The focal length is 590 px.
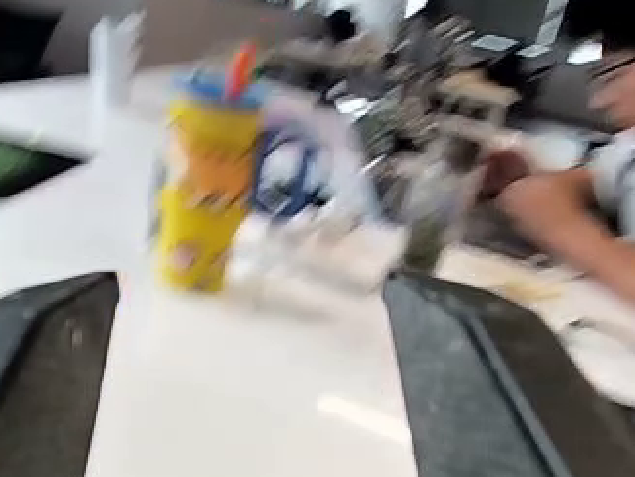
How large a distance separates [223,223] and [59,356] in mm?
440

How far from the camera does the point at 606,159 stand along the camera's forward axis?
1.057m

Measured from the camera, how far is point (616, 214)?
3.348 feet

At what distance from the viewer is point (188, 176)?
48.8cm

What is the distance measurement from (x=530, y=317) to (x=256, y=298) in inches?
19.67

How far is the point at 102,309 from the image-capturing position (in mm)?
88

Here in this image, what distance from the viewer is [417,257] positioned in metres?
0.707

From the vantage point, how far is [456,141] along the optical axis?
25.88 inches

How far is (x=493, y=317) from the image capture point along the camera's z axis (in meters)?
0.076

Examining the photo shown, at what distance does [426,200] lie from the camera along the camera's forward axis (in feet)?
2.249

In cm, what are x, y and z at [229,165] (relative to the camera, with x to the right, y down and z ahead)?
(-7.3, -6.0, 48.4)

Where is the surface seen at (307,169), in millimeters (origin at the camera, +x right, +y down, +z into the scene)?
(-9, -60, 523)

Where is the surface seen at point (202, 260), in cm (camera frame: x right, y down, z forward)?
(-10.3, 2.0, 51.9)

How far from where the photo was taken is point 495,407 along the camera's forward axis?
67mm
